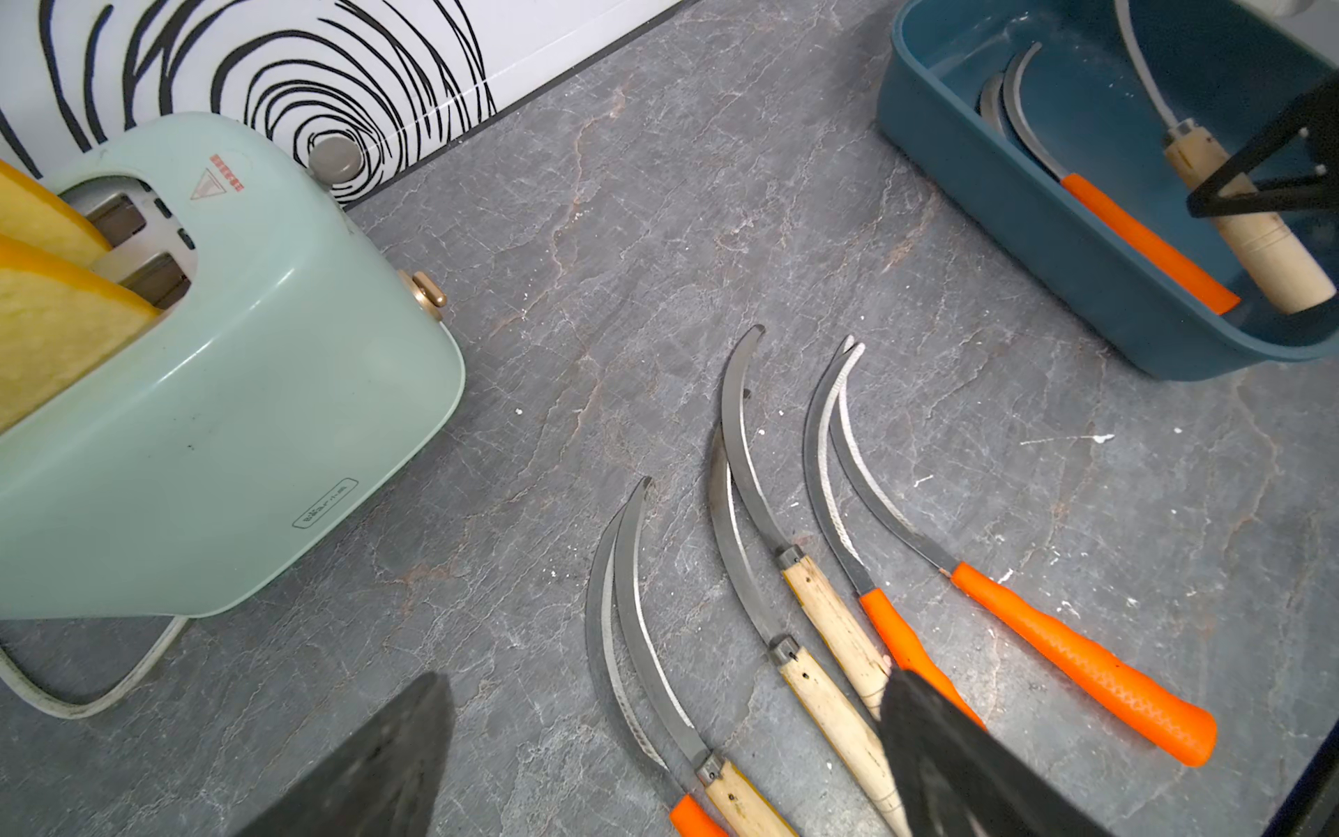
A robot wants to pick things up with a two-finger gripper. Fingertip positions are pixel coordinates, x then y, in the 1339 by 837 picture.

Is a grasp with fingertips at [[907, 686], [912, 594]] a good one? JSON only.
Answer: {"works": true}

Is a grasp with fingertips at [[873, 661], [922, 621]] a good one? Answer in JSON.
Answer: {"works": false, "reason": "blocked"}

